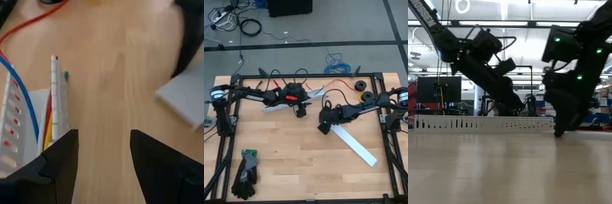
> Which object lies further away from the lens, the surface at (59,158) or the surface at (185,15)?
the surface at (185,15)
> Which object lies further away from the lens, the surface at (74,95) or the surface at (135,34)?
the surface at (135,34)
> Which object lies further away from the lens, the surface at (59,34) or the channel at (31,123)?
the surface at (59,34)
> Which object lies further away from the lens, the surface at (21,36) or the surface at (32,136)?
the surface at (21,36)
